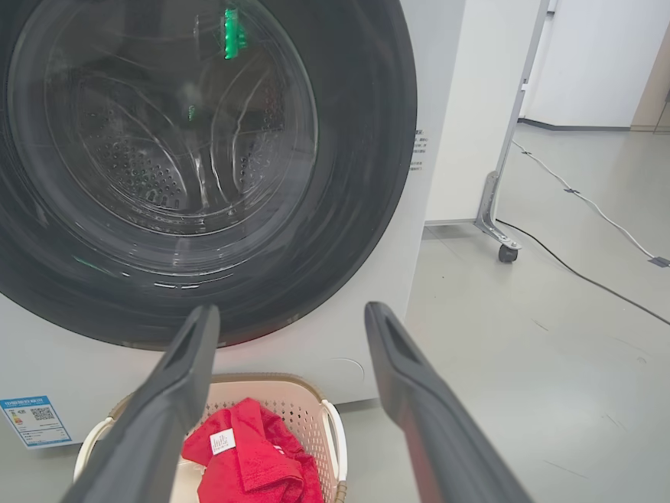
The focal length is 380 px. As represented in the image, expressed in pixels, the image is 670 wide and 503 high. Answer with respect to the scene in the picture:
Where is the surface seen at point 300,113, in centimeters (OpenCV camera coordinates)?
(-3.4, -13.3, 37.3)

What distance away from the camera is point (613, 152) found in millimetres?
2684

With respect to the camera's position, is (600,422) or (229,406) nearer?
(229,406)

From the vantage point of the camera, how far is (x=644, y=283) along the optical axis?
1.14 metres

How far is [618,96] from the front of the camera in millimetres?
3123

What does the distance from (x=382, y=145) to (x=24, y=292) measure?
378 millimetres

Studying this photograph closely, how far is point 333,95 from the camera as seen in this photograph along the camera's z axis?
0.32 meters

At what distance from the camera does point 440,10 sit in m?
0.37

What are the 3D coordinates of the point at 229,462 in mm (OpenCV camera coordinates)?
(-123, 250, 416)

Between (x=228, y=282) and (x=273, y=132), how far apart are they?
0.540 feet

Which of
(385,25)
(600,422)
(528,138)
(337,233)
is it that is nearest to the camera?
(385,25)

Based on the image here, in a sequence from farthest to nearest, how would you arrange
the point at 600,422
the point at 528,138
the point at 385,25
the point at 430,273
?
the point at 528,138
the point at 430,273
the point at 600,422
the point at 385,25

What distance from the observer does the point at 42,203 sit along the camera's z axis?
0.35 metres

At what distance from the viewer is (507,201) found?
1663mm

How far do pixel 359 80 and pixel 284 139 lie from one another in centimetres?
10.7

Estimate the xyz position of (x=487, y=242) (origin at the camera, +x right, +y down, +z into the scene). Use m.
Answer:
(0.499, -0.025, 1.302)

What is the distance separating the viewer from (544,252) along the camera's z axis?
1.27m

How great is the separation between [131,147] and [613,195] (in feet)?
6.81

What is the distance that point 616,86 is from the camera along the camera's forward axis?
10.098 ft

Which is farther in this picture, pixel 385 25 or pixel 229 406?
pixel 229 406

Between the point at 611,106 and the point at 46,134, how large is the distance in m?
3.82

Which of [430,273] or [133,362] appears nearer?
[133,362]

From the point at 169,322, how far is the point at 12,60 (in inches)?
11.15
